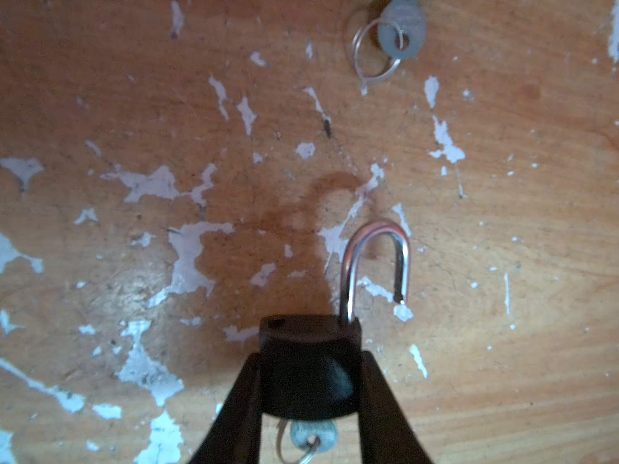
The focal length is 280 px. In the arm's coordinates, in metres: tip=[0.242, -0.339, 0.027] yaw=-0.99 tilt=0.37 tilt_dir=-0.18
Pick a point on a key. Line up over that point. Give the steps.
Key: at (311, 435)
Spot straight below the gripper: (304, 368)
Error right in the image ≈ 0.005 m
Error up in the image ≈ -0.039 m
Image right, in the arm's axes = (cos(yaw), sin(yaw)) = (cos(-0.99), sin(-0.99)) = (0.549, -0.836)
Image up, in the arm's axes = (-sin(yaw), cos(yaw)) = (0.836, 0.549)
Move = error right * image right + error up * image up = 0.005 * (0.549, -0.836) + (-0.039) * (0.836, 0.549) = (-0.030, -0.026) m
Goal = tip + move = (0.242, -0.339) + (-0.030, -0.026) = (0.212, -0.365) m
Length of the move = sqrt((-0.030)^2 + (-0.026)^2) = 0.040 m
Lined up before moving (within 0.02 m)? 0.040 >= 0.02, so no
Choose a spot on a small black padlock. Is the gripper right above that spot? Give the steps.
Small black padlock: at (303, 338)
Spot straight below the gripper: (304, 368)
Error right in the image ≈ -0.003 m
Error up in the image ≈ 0.016 m
Image right, in the arm's axes = (cos(yaw), sin(yaw)) = (cos(-0.99), sin(-0.99)) = (0.549, -0.836)
Image up, in the arm's axes = (-sin(yaw), cos(yaw)) = (0.836, 0.549)
Move = error right * image right + error up * image up = -0.003 * (0.549, -0.836) + 0.016 * (0.836, 0.549) = (0.012, 0.011) m
Goal = tip + move = (0.242, -0.339) + (0.012, 0.011) = (0.254, -0.328) m
Length of the move = sqrt(0.012^2 + 0.011^2) = 0.016 m
Lined up (within 0.02 m)? 0.016 < 0.02, so yes
